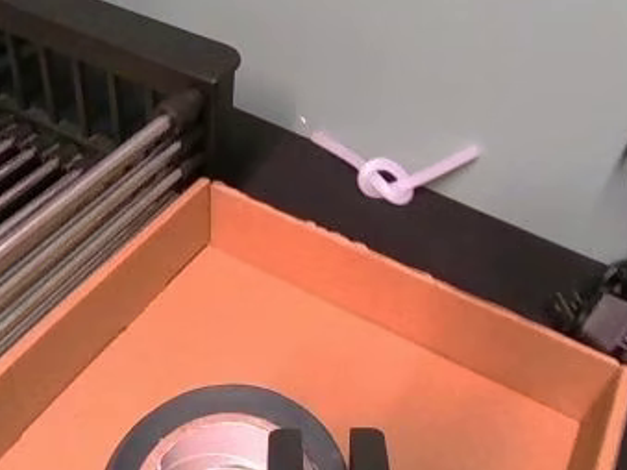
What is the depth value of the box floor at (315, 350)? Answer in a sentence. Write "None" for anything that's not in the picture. The camera is 320 mm from the box floor at (315, 350).
